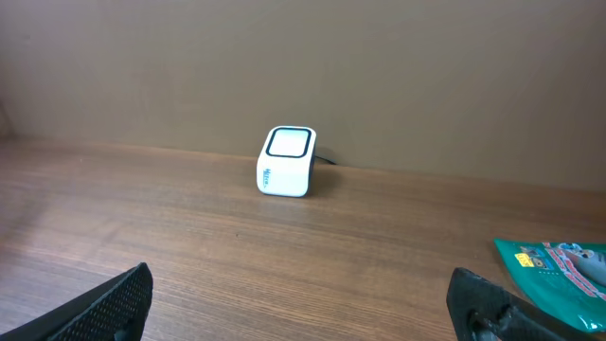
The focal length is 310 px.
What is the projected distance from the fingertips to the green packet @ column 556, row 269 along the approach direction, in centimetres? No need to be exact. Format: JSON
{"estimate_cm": 19}
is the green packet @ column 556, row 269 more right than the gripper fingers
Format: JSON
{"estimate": true}
